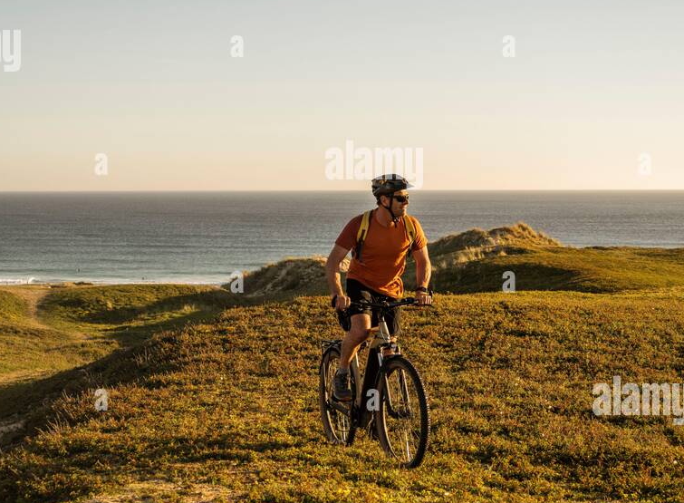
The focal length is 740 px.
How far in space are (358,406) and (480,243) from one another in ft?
148

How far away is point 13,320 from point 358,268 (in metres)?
42.2

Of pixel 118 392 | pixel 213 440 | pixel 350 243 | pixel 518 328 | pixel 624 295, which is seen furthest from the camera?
pixel 624 295

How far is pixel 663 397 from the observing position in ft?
50.2

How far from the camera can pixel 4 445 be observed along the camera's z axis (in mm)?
17359

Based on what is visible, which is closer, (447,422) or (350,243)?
(350,243)

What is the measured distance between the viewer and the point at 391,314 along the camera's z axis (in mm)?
10440

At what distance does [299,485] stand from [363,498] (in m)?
1.05

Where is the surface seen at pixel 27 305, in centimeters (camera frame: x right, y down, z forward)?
(-2319, 398, 5622)

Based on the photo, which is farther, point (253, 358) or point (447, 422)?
point (253, 358)

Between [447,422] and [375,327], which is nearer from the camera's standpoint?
[375,327]

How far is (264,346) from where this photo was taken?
67.8 feet

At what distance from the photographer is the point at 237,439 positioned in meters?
12.9

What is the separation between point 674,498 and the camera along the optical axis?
10105 mm

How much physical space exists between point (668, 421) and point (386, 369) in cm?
644

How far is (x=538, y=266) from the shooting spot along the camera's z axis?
42.7 meters

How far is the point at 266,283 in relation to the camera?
6248cm

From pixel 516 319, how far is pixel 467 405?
788 centimetres

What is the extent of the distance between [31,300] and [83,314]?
5.30 meters

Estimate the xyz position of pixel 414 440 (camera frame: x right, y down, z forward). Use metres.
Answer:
(1.08, 2.78, 11.10)

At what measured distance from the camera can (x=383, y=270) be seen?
1028 cm

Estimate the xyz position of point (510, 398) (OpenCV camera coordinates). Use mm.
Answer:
(3496, 3030, 15380)

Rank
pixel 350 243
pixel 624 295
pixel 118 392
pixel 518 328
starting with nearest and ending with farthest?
pixel 350 243 < pixel 118 392 < pixel 518 328 < pixel 624 295
